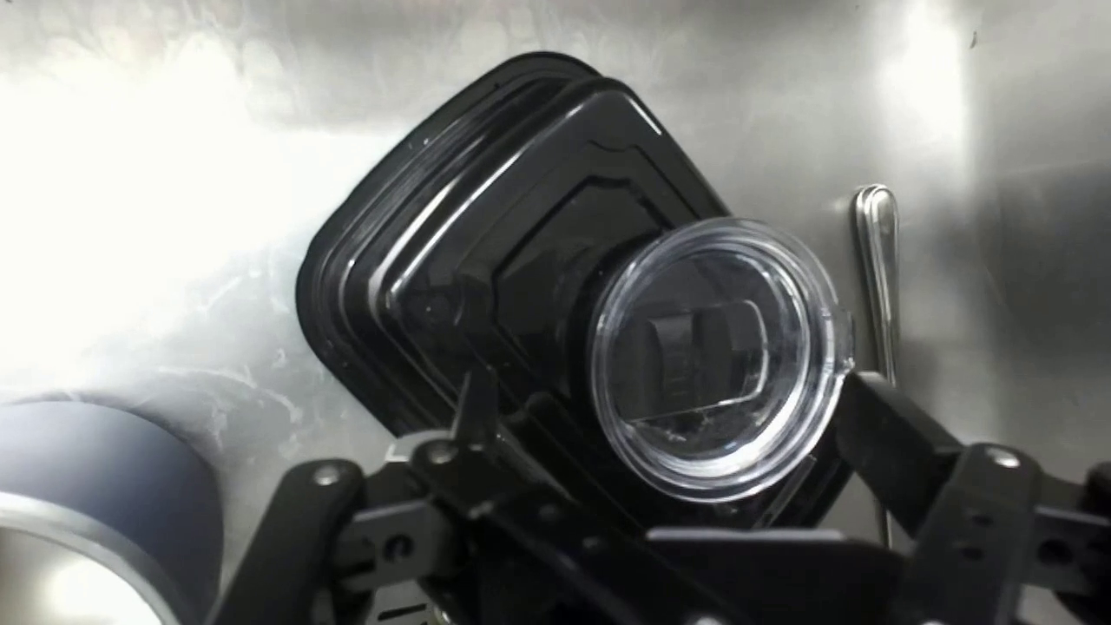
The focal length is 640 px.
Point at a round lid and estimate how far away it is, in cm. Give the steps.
Pixel: (719, 350)
Edges: (600, 419), (836, 299)
Size in the image = sqrt((836 - 600)^2 + (419 - 299)^2) = 265 px
Real size: about 8.6 cm
Distance = focal length * real size / size in the image = 640 * 8.6 / 265 = 20.8 cm
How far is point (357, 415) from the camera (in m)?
0.23
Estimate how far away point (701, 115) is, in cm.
26.9
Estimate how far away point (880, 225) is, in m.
0.31
